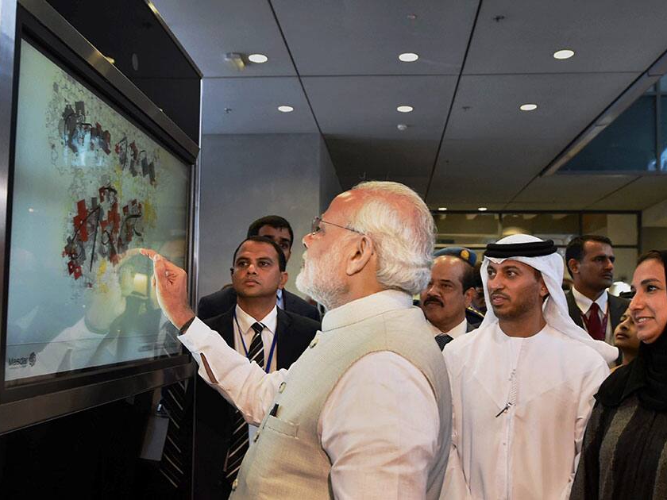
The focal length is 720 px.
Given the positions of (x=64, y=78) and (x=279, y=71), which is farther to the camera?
(x=279, y=71)

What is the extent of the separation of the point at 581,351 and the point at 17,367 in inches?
81.2

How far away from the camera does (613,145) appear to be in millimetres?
10496

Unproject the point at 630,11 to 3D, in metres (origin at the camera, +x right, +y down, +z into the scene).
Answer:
(2.11, -1.69, 5.07)

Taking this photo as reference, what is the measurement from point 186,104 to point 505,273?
142 cm

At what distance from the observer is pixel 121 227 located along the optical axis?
2.04m

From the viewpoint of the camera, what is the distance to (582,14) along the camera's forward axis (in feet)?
16.8

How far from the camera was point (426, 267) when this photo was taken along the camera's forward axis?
70.4 inches

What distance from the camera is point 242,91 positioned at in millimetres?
6859

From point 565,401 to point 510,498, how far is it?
403 mm

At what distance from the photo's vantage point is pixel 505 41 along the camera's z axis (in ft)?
18.4

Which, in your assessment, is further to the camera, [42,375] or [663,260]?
[663,260]

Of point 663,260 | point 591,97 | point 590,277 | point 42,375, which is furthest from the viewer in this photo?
point 591,97

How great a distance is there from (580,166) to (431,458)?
10.0 m

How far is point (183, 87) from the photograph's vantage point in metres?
2.60

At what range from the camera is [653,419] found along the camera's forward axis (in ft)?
7.16

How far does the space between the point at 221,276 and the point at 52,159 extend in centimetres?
669

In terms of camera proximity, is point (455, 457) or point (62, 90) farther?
point (455, 457)

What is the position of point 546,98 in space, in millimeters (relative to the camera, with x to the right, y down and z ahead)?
(2093, -1493, 7045)

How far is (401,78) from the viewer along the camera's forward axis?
6477mm

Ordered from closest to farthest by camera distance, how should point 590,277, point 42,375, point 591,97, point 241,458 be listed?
point 42,375 < point 241,458 < point 590,277 < point 591,97

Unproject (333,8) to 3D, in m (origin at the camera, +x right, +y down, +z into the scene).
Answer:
(0.00, -1.69, 5.06)

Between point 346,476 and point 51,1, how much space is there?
1.15m
